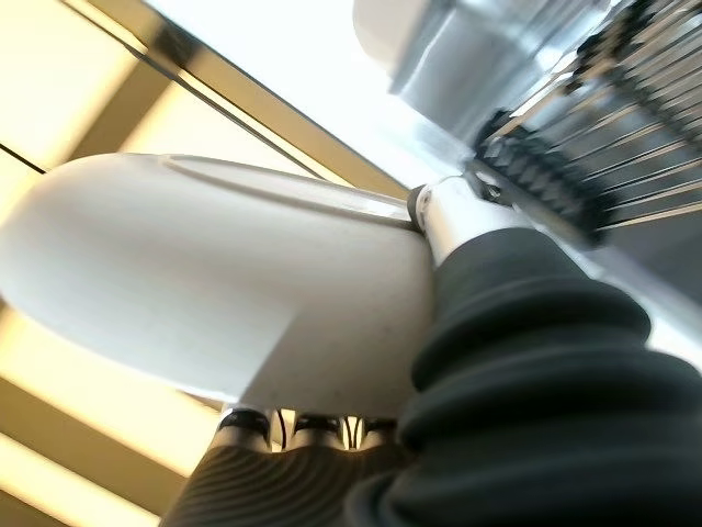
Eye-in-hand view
From the camera's viewpoint, is the spot at (153, 312) closer in than the spot at (593, 58)? Answer: yes
For this image, determine the depth of the spot at (228, 295). [cm] Number only. Answer: 7.7
If I'm looking through this camera, how far away is the spot at (588, 201)? [cm] Number only. Answer: 39.2
Is the spot at (637, 242) more in the foreground than the spot at (632, 35)? Answer: no
the camera and the spot at (318, 316) less than 4 cm apart? Answer: no
How far off is the spot at (318, 316) from the spot at (593, 58)? [cm] Number only. Answer: 38.4
